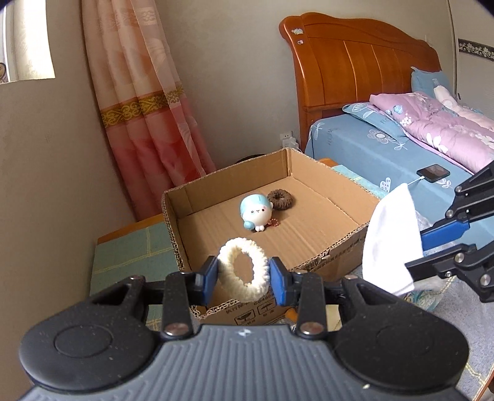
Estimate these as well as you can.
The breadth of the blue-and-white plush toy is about five centimetres.
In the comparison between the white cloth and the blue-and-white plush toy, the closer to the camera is the white cloth.
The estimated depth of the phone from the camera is fifty-eight centimetres.
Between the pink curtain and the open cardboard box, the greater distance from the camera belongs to the pink curtain.
